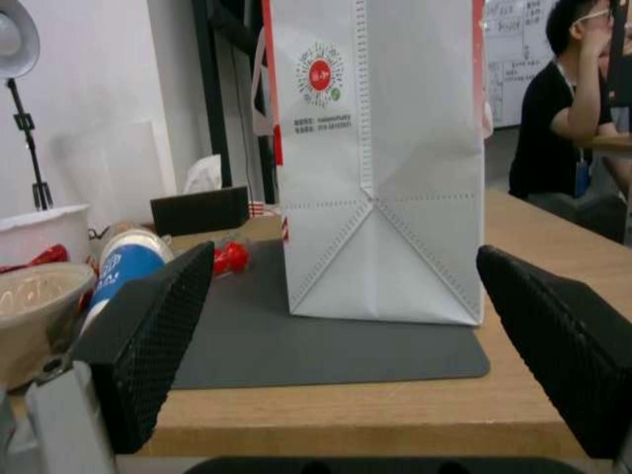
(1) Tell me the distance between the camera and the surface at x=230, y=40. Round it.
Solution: 1.08 m
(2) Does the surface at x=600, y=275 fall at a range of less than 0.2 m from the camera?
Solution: no
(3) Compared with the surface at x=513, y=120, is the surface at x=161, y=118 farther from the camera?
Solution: no
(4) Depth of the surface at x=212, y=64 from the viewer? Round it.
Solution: 0.97 m
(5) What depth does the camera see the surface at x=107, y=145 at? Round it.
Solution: 0.88 m
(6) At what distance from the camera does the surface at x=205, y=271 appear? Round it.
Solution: 0.11 m
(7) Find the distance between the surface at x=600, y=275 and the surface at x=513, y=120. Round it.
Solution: 2.63 m
